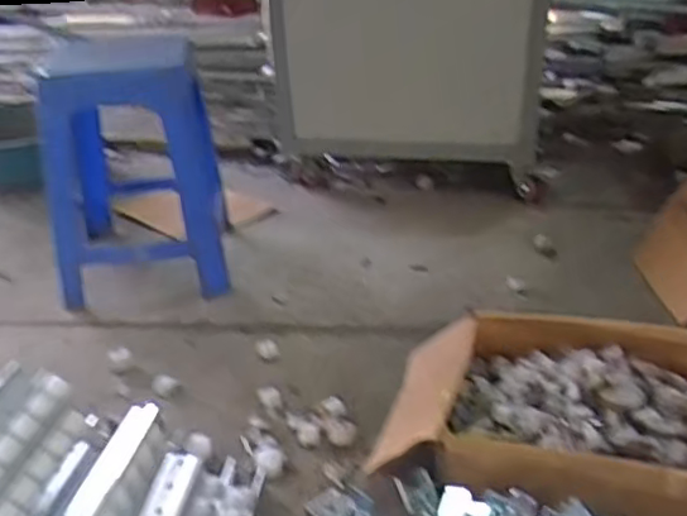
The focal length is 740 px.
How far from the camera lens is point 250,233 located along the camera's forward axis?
68.07 inches

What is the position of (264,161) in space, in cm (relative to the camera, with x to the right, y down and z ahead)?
(-23.1, -28.2, 214.8)

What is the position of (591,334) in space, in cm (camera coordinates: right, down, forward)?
(37.6, 11.6, 111.3)

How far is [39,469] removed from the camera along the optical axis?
0.817m

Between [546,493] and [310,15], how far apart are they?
4.642 feet

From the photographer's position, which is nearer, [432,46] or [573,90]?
[432,46]

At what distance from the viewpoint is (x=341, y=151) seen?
2.068 m

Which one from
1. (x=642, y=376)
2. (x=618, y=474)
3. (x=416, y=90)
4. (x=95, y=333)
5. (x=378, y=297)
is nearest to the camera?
(x=618, y=474)

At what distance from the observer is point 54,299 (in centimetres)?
145.4

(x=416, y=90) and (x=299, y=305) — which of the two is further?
(x=416, y=90)

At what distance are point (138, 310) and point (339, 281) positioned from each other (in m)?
0.404

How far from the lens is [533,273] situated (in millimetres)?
1547

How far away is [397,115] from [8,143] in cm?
106.2

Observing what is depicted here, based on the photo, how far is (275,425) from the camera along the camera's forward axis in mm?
1086

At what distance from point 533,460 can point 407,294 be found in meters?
0.686

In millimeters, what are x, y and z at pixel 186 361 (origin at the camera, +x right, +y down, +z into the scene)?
(-269, 176, 1256)

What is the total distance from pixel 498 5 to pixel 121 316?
1083mm

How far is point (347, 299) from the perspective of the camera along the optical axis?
1.509m

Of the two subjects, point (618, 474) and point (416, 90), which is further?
point (416, 90)

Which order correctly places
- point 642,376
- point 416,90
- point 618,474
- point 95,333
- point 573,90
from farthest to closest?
point 573,90
point 416,90
point 95,333
point 642,376
point 618,474

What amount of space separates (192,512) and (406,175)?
127.1 centimetres

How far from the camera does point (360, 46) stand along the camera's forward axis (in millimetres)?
1905

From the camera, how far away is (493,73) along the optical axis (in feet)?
5.897
